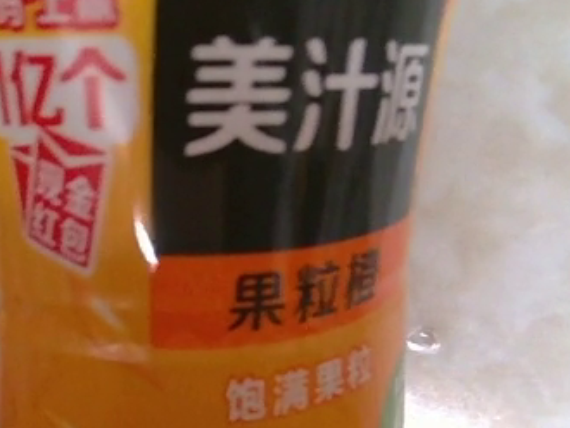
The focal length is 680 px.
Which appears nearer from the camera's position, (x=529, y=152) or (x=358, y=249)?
(x=358, y=249)

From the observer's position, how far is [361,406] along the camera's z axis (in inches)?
2.73

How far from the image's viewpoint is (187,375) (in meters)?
0.059

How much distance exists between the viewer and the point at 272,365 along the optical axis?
2.44 inches

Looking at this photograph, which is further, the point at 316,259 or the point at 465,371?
the point at 465,371

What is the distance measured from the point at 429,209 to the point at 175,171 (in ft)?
0.248

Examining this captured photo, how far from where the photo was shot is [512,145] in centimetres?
12.3

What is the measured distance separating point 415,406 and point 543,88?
0.200ft

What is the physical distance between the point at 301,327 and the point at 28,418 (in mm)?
27

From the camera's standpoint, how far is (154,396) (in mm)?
59

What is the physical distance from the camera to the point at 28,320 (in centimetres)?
5.9

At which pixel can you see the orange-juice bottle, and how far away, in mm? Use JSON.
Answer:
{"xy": [202, 259], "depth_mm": 58}

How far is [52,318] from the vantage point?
0.059 metres

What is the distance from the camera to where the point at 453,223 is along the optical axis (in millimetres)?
124

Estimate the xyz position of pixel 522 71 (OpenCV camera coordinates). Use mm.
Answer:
(39, -24, 121)

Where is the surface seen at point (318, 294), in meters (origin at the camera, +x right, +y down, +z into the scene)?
(0.003, 0.007, 0.063)

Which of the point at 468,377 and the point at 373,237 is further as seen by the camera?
the point at 468,377

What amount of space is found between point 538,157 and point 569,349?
0.123ft
